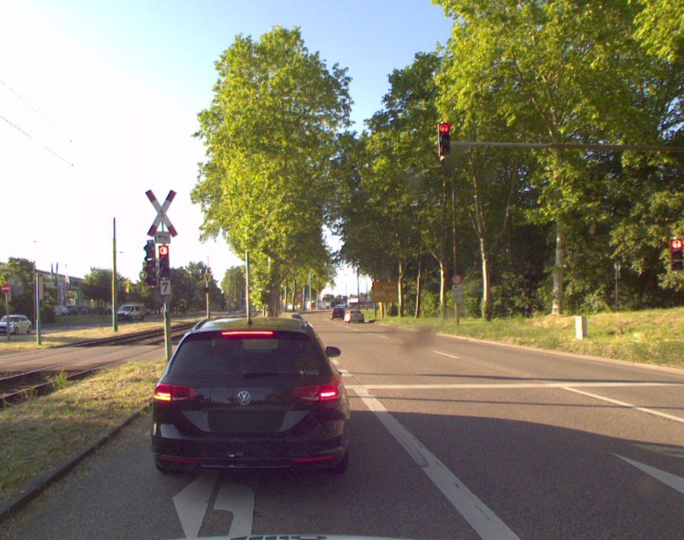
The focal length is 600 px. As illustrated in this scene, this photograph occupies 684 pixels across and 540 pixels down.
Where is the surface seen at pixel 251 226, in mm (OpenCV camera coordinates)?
(-6411, -2856, 40643)

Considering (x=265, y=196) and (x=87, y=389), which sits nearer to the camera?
(x=87, y=389)

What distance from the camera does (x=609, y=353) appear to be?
18177 millimetres

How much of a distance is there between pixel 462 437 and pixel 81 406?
529 cm

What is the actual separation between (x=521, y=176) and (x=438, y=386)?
4181cm

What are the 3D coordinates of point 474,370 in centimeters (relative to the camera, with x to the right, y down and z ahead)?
(305, 241, 1485)

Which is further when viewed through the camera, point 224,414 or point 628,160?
point 628,160

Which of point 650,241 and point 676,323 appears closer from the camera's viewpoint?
point 676,323

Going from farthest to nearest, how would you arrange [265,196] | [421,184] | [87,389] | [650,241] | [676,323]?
[421,184] > [265,196] > [650,241] > [676,323] > [87,389]

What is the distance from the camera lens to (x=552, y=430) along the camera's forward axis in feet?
25.1

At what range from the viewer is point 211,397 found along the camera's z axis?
4782 millimetres

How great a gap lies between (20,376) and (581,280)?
34040 mm

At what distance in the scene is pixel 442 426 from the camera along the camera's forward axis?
25.5 ft

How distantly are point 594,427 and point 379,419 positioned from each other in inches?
104

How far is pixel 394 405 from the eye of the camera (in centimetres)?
937

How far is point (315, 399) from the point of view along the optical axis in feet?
15.6

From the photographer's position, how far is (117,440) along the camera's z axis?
659 cm

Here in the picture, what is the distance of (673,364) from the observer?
15.2 m

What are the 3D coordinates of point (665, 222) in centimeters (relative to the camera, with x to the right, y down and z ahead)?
(1470, -208, 3039)

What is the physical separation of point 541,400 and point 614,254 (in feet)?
73.3

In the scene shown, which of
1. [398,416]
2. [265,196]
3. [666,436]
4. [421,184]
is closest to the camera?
[666,436]

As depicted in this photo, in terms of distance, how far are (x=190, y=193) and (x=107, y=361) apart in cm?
4660

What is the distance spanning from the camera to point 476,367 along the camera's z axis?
51.0 feet
